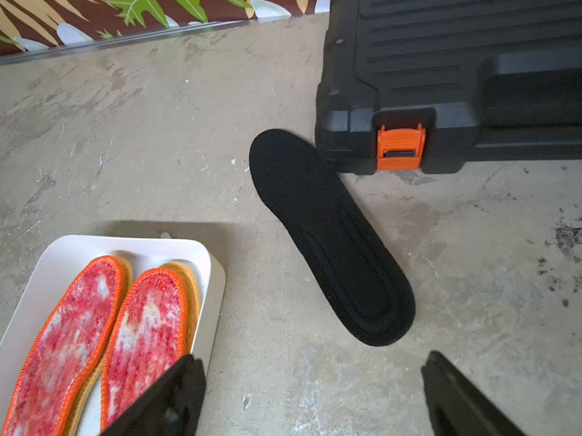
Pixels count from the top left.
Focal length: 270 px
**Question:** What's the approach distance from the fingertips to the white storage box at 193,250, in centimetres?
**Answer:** Around 14.8 centimetres forward.

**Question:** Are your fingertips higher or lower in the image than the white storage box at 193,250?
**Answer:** In the image, the fingertips appear lower than the white storage box at 193,250.

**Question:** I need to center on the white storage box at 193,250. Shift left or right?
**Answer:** The white storage box at 193,250? left.

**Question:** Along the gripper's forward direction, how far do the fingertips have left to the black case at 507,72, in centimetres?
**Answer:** The black case at 507,72 is 16.2 centimetres ahead.

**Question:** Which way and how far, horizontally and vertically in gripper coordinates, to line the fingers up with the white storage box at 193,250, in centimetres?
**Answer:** Move the gripper 11.0 centimetres to the left and 5.2 centimetres down.

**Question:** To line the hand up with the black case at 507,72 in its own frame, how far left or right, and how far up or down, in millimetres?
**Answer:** The alignment correction needed for the black case at 507,72 in gripper coordinates is 146 millimetres to the right and 88 millimetres up.

